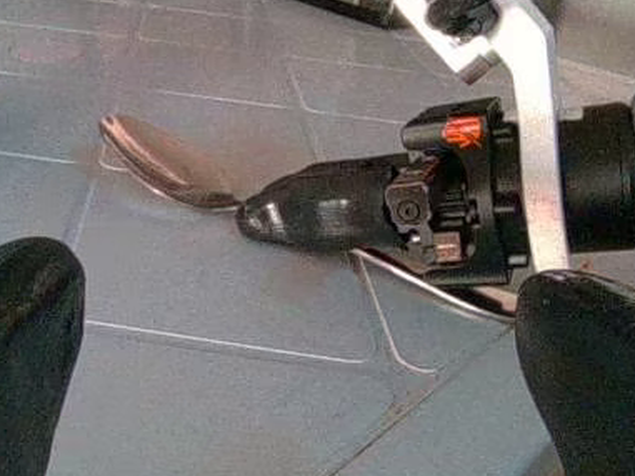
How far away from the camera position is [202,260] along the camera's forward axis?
0.805 feet

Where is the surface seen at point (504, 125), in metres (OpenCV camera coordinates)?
(0.057, -0.035, 0.215)

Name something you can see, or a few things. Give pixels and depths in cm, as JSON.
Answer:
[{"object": "spoon", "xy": [174, 168], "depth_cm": 27.5}]

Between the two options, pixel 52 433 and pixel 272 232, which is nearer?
pixel 52 433

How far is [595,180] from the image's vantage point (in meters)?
0.206

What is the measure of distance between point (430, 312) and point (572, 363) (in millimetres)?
149

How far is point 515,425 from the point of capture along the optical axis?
19.9 centimetres

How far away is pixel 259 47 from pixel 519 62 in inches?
12.89

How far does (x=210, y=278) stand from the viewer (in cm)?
23.7

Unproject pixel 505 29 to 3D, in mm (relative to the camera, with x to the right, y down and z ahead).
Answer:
(52, -59, 196)

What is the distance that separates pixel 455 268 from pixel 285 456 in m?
0.088

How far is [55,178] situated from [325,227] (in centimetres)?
12.2

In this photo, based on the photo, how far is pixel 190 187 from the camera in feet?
0.885

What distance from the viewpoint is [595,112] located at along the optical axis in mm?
215

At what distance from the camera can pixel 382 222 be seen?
0.768 ft

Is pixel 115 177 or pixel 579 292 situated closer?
pixel 579 292

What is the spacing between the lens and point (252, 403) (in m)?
0.190

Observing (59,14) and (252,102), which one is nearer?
(252,102)
